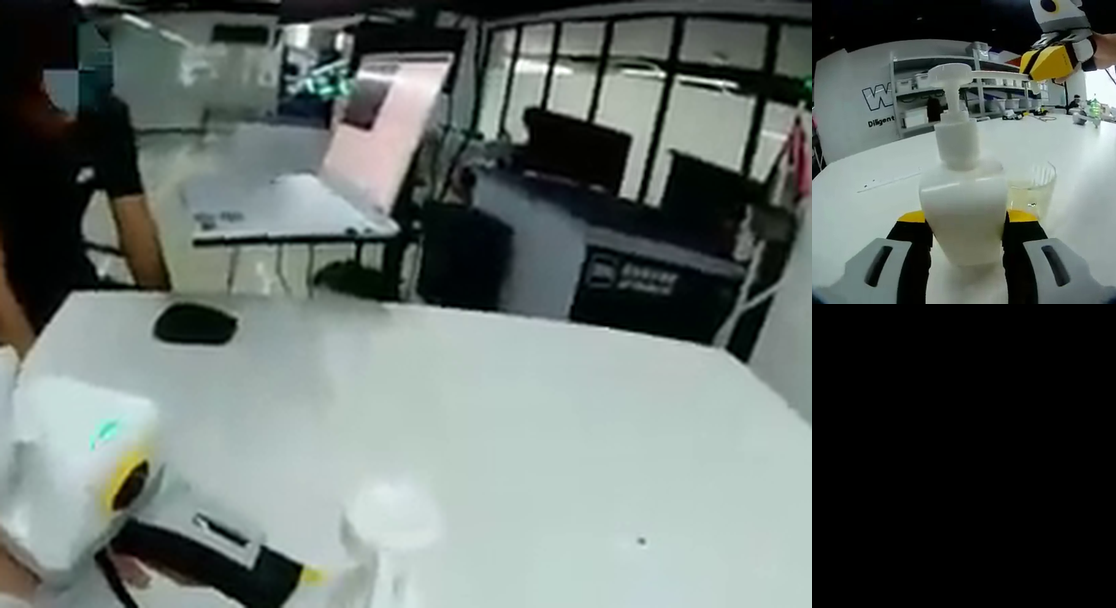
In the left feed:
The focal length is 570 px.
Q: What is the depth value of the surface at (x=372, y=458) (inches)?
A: 20.0
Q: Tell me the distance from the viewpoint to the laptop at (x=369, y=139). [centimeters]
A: 84.7
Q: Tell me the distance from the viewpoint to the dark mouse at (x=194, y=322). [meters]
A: 0.668
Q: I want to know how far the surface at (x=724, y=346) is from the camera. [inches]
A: 101.6
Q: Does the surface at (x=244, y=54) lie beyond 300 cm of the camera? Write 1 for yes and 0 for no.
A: 1
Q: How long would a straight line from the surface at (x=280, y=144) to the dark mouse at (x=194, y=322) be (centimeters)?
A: 361.1
